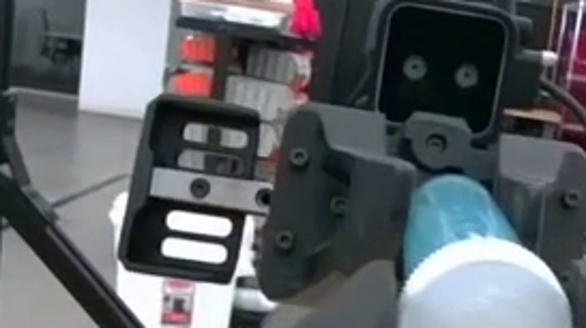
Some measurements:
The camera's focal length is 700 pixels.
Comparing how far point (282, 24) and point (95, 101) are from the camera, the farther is point (95, 101).
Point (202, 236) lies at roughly 23.2 centimetres from the camera.
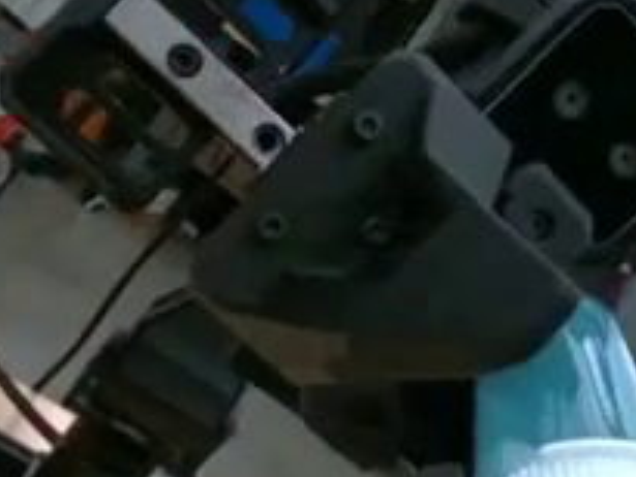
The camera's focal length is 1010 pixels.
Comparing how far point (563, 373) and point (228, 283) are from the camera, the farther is point (228, 283).
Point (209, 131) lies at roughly 19.8 centimetres from the camera.
